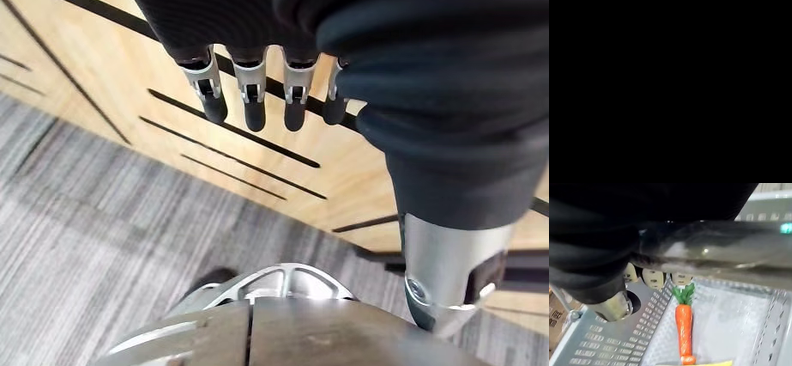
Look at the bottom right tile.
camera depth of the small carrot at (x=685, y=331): 13 in
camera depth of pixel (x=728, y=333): 13 in
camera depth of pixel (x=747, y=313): 13 in
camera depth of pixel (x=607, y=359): 10 in
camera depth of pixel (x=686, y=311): 14 in
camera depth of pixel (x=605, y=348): 10 in
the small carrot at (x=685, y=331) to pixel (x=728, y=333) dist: 4 in
